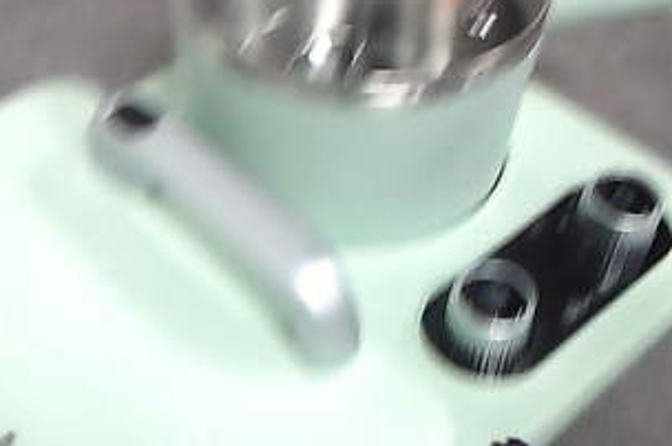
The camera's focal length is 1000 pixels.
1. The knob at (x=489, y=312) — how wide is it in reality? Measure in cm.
3.2 cm.
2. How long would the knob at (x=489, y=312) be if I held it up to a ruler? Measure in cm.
4.5 cm.
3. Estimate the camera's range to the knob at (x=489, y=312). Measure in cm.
38.6 cm.
